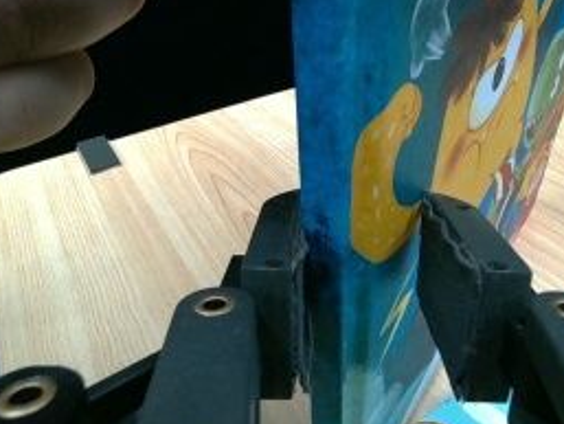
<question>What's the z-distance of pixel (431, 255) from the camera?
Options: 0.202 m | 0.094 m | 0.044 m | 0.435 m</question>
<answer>0.094 m</answer>
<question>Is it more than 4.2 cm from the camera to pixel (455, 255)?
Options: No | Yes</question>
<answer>Yes</answer>
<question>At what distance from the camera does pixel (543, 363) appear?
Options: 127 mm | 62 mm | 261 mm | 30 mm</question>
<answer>62 mm</answer>
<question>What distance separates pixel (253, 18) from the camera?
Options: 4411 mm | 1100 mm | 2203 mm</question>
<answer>1100 mm</answer>
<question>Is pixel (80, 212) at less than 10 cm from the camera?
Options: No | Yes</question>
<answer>No</answer>
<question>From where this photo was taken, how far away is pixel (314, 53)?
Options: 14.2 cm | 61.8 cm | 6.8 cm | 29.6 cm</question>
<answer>6.8 cm</answer>
